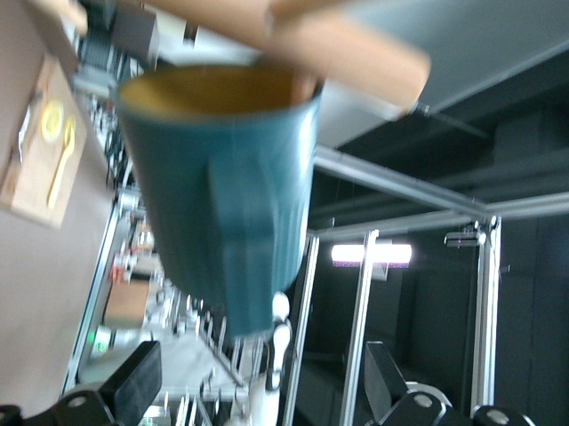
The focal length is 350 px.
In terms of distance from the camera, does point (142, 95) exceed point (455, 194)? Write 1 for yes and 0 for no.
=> 0
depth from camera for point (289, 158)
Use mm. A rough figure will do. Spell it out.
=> one hundred forty-three millimetres
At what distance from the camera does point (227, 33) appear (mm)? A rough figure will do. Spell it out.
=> one hundred fourteen millimetres
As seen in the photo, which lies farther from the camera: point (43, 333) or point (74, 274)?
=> point (74, 274)
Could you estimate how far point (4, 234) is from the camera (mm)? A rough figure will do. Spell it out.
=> five hundred thirty millimetres
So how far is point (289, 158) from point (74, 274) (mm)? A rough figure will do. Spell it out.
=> one thousand two hundred sixty-three millimetres
